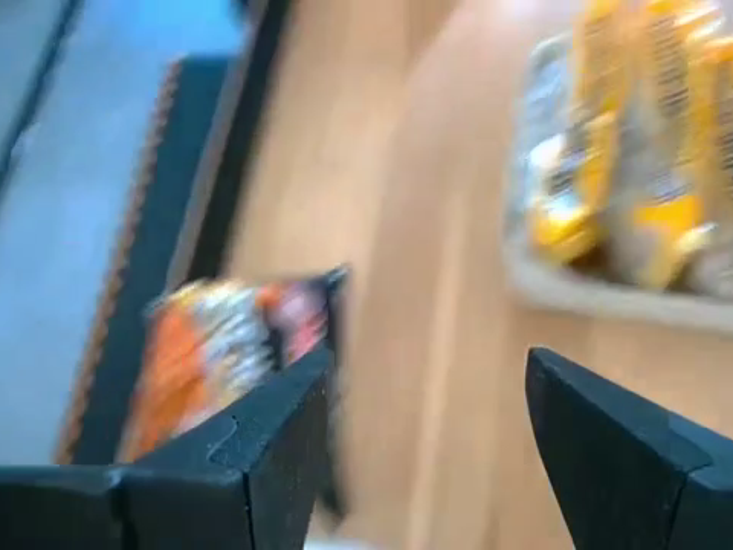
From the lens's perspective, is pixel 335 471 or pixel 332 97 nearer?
pixel 335 471

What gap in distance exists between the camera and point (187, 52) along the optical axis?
1.405 ft

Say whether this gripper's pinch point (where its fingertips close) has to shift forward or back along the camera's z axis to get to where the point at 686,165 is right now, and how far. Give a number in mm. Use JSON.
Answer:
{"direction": "forward", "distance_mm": 95}

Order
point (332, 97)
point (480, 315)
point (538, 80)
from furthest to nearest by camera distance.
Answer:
point (332, 97), point (480, 315), point (538, 80)

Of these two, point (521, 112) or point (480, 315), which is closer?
point (480, 315)

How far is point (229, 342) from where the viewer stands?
0.932 ft

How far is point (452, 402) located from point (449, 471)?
0.126ft

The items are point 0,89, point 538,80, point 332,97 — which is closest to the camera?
point 538,80

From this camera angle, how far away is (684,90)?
0.213m

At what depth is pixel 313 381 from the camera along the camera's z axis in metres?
0.087

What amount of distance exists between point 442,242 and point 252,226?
135 mm

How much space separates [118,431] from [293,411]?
0.964ft

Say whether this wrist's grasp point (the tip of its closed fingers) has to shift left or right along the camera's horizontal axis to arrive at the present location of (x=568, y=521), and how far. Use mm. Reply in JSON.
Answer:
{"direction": "right", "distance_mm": 22}

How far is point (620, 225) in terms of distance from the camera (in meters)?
0.210

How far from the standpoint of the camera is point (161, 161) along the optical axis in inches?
15.38

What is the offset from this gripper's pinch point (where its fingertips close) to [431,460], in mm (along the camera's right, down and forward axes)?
(24, 86, 171)

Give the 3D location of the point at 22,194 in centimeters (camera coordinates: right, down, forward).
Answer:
(-95.6, -22.3, 139.2)

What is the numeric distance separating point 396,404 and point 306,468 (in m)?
0.218

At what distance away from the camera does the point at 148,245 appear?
1.195ft

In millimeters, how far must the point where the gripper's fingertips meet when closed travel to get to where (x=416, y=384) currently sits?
195

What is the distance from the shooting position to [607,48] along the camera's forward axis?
223 millimetres

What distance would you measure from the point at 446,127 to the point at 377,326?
153 mm

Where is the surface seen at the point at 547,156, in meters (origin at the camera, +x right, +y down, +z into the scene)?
(0.085, -0.056, 0.231)

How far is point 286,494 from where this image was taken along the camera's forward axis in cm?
7.3

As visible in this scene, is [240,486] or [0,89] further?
[0,89]

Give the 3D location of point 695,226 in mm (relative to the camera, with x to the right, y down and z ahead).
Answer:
(137, -20, 200)

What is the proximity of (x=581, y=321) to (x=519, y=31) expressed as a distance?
0.227 metres
